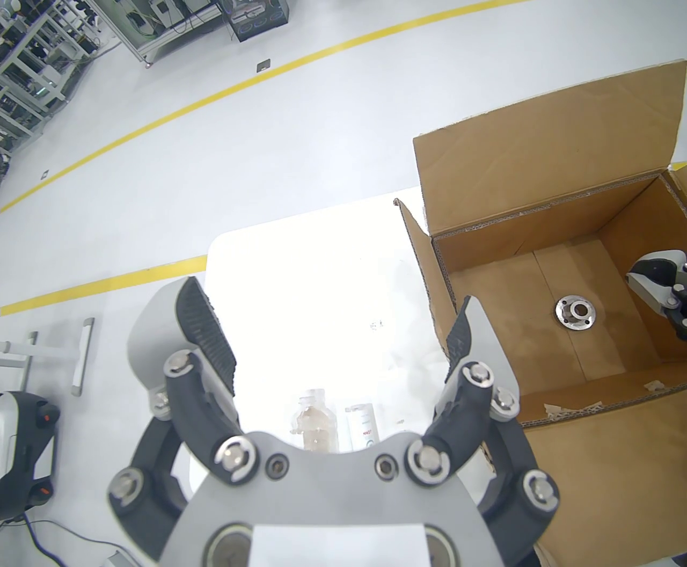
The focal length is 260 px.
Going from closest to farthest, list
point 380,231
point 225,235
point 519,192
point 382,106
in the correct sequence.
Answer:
1. point 519,192
2. point 380,231
3. point 225,235
4. point 382,106

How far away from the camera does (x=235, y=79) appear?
1916mm

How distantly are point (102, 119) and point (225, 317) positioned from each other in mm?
3328

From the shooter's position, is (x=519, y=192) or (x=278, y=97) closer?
(x=519, y=192)

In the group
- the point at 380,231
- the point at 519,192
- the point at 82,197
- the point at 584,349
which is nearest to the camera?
the point at 519,192

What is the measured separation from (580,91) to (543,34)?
1.88 m

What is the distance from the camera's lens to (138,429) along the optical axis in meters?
1.26

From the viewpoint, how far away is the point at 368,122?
1.42m

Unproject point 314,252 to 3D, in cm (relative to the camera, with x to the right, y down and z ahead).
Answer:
(-4.3, -7.4, 56.6)

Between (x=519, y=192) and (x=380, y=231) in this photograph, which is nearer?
(x=519, y=192)

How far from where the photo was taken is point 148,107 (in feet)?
7.21

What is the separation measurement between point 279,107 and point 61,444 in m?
2.50

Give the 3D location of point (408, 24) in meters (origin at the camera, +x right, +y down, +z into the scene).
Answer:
(0.492, -1.736, 1.587)

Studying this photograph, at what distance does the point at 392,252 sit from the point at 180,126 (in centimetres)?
227.3

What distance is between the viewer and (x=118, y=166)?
80.01 inches

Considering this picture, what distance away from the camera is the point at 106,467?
124.3 centimetres

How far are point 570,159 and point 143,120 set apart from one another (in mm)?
3027

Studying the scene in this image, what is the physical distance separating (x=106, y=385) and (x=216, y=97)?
2138mm

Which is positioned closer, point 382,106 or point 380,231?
point 380,231

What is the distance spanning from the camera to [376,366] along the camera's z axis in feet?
1.51

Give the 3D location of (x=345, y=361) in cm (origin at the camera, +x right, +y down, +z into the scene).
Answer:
(2.2, 14.0, 47.9)

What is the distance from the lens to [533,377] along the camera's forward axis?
0.38 m

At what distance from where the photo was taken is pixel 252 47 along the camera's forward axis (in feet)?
6.59
